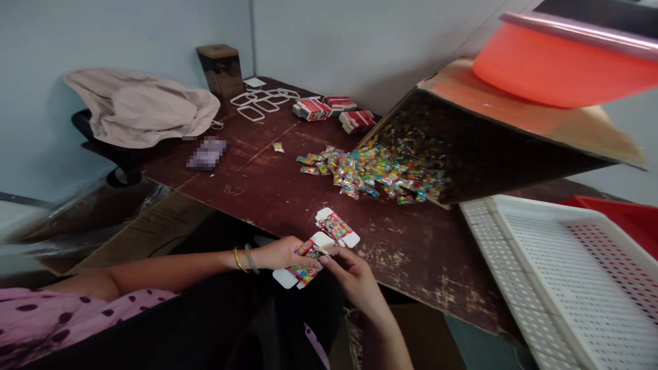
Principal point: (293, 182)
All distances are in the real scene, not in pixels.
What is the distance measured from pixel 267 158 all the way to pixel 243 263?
1.329 feet

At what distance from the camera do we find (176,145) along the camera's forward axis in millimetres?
525

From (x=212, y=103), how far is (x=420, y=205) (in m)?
0.84

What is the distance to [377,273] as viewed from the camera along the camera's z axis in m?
0.38

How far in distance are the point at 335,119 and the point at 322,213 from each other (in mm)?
595

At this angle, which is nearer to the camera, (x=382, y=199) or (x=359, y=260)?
(x=359, y=260)

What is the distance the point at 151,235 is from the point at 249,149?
600mm

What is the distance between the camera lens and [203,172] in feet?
1.61

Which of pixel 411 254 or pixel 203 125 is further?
pixel 203 125

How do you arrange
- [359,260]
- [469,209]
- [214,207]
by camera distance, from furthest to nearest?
[469,209] → [214,207] → [359,260]

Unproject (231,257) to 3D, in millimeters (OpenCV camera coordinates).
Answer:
(-104, 168, 269)

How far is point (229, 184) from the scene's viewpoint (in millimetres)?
471

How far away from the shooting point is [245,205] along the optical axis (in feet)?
1.44

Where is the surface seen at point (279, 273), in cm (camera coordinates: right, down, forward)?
(-2.7, 22.0, 29.0)

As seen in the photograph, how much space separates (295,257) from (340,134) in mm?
638

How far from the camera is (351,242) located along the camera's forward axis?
0.42 m

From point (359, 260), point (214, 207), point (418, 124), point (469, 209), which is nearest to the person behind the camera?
point (359, 260)

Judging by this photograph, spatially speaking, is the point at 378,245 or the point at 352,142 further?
the point at 352,142

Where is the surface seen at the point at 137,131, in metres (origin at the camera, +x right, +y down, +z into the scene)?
(-0.461, -0.202, 0.472)

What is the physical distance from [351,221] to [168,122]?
64.9cm

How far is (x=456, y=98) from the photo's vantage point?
1.066ft

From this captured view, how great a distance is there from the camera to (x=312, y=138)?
645 mm

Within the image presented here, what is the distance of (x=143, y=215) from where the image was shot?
1.868 feet
